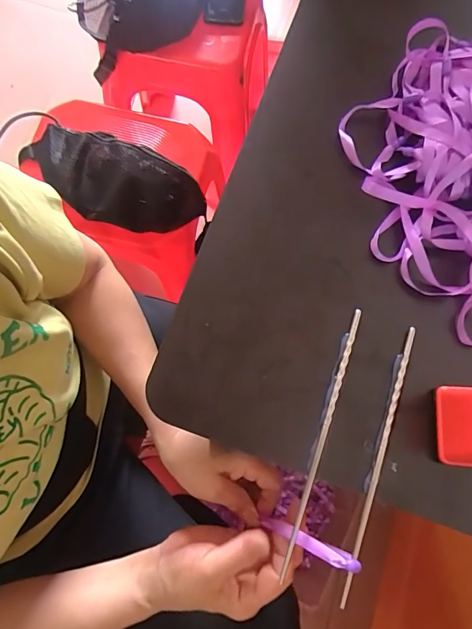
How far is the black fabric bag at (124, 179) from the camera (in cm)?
65.6
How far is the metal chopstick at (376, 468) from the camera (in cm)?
33.8
